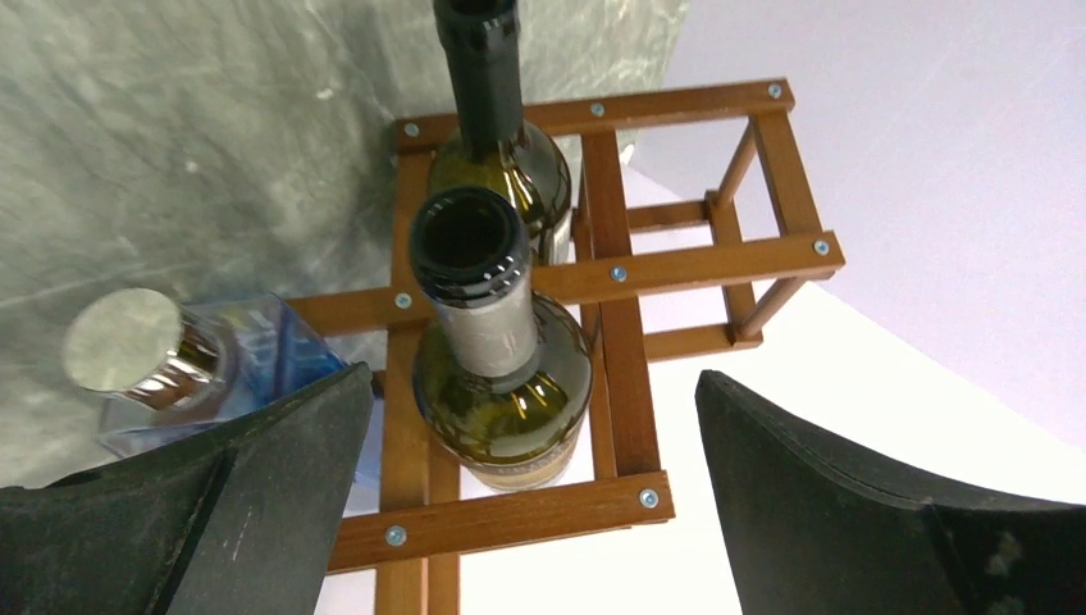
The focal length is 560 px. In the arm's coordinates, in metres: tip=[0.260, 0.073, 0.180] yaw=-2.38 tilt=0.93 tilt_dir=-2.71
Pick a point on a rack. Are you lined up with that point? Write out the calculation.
Rack: pixel (432, 525)
Where the gripper would land if lowered vertically: (487, 340)
Gap right in the image ≈ -0.052 m
Gap up in the image ≈ -0.095 m
Image right, in the arm's axes = (cos(yaw), sin(yaw)) = (cos(-2.38), sin(-2.38)) = (-0.724, -0.690)
Image up, in the arm's axes = (-sin(yaw), cos(yaw)) = (0.690, -0.724)
Move = gap right * image right + gap up * image up = -0.052 * (-0.724, -0.690) + (-0.095) * (0.690, -0.724) = (-0.028, 0.105) m
Target = tip + move = (0.260, 0.073) + (-0.028, 0.105) = (0.232, 0.178) m
Distance to move = sqrt((-0.028)^2 + 0.105^2) = 0.109 m
Lined up (within 0.02 m)? 0.109 >= 0.02, so no
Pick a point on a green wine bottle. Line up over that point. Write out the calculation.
Green wine bottle: pixel (503, 364)
Where the gripper would land if lowered vertically: (487, 340)
Gap right in the image ≈ 0.002 m
Gap up in the image ≈ -0.021 m
Image right, in the arm's axes = (cos(yaw), sin(yaw)) = (cos(-2.38), sin(-2.38)) = (-0.724, -0.690)
Image up, in the arm's axes = (-sin(yaw), cos(yaw)) = (0.690, -0.724)
Move = gap right * image right + gap up * image up = 0.002 * (-0.724, -0.690) + (-0.021) * (0.690, -0.724) = (-0.016, 0.014) m
Target = tip + move = (0.260, 0.073) + (-0.016, 0.014) = (0.244, 0.087) m
Distance to move = sqrt((-0.016)^2 + 0.014^2) = 0.021 m
Lined up to begin with (within 0.02 m)? 0.021 >= 0.02, so no
